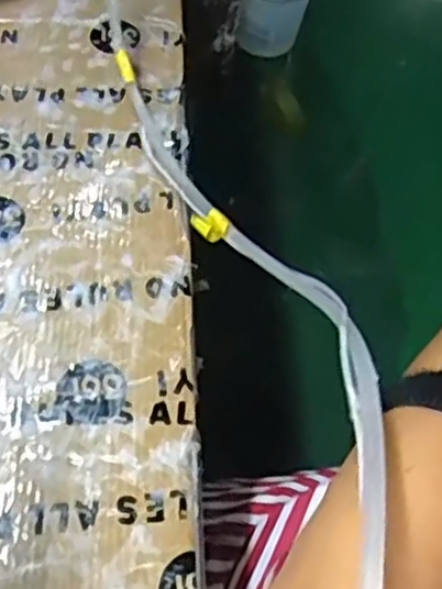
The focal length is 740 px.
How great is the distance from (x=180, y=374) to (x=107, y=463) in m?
0.057

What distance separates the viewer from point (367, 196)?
6.962ft

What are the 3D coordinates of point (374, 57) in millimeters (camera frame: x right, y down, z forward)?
(376, -581, 1799)

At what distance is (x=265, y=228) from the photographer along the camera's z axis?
1426 mm

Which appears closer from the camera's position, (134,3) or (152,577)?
(152,577)

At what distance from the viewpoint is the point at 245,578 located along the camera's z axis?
461mm

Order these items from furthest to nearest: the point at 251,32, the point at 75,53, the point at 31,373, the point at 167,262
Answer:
the point at 251,32 → the point at 75,53 → the point at 167,262 → the point at 31,373

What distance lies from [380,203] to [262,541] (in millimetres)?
1763

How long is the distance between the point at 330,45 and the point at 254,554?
4.999ft

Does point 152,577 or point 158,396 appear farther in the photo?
point 158,396

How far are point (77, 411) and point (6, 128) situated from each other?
18.9 cm

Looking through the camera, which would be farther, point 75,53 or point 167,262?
point 75,53

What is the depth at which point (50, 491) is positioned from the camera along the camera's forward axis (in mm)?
344

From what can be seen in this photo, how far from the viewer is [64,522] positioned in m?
0.338

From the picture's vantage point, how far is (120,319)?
0.390 m

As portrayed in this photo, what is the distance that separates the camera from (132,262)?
0.408 meters

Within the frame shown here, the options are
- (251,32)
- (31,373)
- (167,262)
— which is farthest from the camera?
(251,32)

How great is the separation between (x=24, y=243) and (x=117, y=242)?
0.051 meters

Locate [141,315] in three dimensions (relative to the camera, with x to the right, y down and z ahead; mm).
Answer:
(-42, 11, 393)

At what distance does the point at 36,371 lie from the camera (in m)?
0.370

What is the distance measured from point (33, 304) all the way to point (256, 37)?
45.5 cm

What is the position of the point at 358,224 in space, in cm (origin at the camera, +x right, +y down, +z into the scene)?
(40.1, -20.5, 218.0)

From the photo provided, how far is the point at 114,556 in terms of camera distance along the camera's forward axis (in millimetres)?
334
